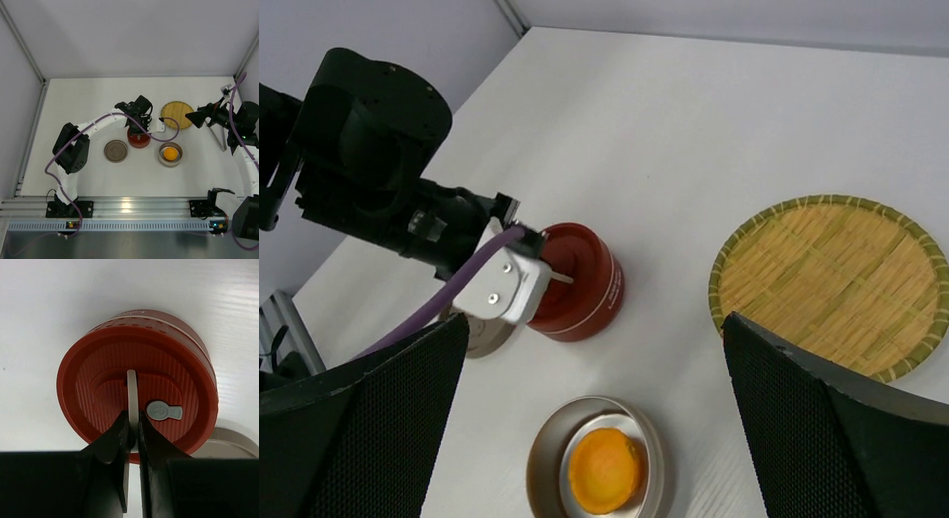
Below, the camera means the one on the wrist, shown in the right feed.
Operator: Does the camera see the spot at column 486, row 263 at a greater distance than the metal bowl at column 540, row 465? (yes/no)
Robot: no
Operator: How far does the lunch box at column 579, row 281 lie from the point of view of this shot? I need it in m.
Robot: 0.410 metres
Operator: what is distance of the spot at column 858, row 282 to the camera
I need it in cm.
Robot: 34.3 centimetres
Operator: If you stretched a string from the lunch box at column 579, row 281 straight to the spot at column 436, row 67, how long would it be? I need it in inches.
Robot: 26.2 inches
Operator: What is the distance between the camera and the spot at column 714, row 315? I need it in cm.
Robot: 37.2 centimetres
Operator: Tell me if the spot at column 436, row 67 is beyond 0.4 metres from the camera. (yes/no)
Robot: yes
